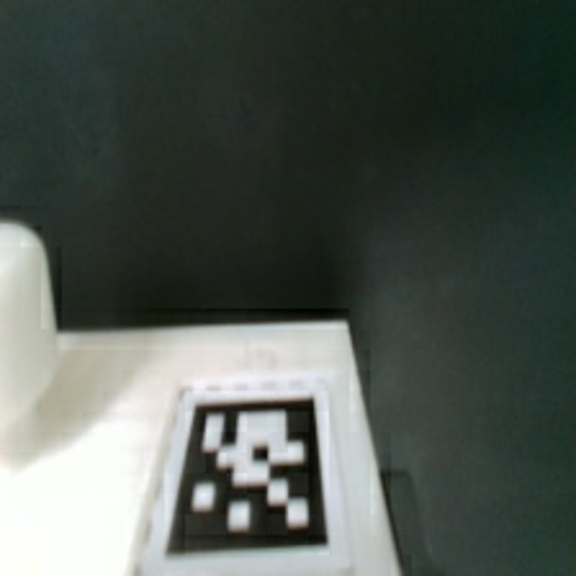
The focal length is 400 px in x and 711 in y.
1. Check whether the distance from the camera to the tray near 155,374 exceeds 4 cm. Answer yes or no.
Yes.
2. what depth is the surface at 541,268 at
10.0 cm.
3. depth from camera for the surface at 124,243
8.9 cm.
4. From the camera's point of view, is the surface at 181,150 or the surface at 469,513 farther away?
The surface at 469,513.
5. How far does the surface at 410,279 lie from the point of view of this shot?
9.7 cm.
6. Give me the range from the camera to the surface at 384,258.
9.6 cm.
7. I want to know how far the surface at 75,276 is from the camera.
9.0 cm.
